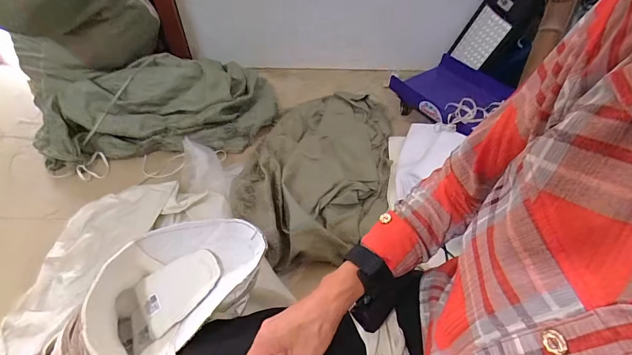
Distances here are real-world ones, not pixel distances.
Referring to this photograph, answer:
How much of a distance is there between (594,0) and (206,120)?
1.267m

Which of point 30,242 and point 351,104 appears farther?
point 351,104

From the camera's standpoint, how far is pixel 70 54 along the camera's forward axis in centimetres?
107.5

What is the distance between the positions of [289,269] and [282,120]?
553 mm

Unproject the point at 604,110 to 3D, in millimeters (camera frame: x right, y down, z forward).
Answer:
(154, -36, 183)

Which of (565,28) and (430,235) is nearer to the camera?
(430,235)

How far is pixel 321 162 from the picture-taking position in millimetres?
1041

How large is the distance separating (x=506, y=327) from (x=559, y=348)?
0.097 feet

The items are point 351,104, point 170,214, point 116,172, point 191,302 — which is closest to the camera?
point 191,302

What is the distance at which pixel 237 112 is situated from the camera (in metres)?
1.150

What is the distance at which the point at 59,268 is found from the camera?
30.75 inches

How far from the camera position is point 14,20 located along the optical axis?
2.944 ft

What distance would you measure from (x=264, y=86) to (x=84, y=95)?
0.580 m

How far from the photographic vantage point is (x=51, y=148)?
39.48 inches

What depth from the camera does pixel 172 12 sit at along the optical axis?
4.072ft

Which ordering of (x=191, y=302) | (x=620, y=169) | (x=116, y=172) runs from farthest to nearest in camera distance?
1. (x=116, y=172)
2. (x=191, y=302)
3. (x=620, y=169)

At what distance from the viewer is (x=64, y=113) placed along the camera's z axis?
106.8 cm

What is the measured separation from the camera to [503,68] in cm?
128.3

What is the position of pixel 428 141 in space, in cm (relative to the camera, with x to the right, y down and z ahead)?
(34.7, -11.2, 105.7)

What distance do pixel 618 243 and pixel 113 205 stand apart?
968mm

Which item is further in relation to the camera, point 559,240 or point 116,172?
point 116,172

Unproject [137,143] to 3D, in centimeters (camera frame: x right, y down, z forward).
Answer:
(-56.4, -10.9, 108.3)

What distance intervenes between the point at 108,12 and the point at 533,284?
126.1cm
